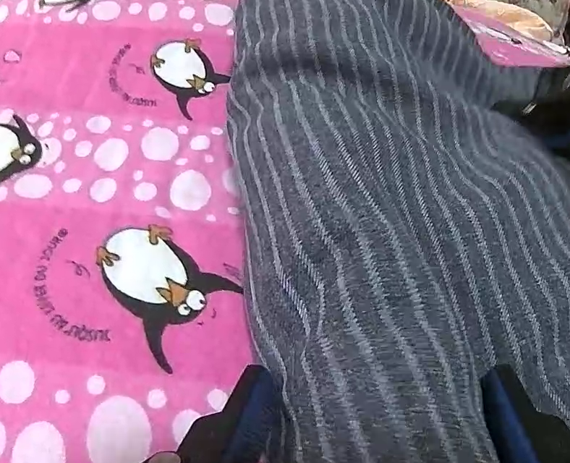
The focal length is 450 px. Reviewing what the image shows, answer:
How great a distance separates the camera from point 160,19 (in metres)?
0.254

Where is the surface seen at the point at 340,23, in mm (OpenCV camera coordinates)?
(20, -90, 178)

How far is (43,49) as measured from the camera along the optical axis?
0.764ft

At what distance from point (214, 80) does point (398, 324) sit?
0.620 ft

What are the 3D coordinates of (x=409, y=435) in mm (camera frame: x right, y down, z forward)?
(25, 43, 85)

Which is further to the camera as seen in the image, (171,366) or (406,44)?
(406,44)

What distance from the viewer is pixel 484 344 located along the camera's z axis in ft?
0.350

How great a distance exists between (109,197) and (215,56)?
0.119 m

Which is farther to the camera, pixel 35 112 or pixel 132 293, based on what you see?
pixel 35 112

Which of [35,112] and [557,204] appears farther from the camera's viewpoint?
[35,112]

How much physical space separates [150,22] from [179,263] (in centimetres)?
17.9

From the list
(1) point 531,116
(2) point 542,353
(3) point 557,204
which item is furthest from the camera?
(1) point 531,116

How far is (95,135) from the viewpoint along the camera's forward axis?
20.3 cm

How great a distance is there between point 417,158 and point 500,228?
36 mm

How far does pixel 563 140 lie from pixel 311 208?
0.345 feet

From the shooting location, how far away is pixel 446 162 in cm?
14.3

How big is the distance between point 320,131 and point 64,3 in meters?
0.226

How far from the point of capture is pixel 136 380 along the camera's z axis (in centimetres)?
12.0

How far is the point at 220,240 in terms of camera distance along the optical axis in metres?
0.169

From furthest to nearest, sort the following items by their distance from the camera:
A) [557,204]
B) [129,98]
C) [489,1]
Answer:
[489,1] → [129,98] → [557,204]

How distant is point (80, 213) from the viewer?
0.549ft

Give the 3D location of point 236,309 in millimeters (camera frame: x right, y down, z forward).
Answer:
(-16, 26, 146)

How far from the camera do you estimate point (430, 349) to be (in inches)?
3.87
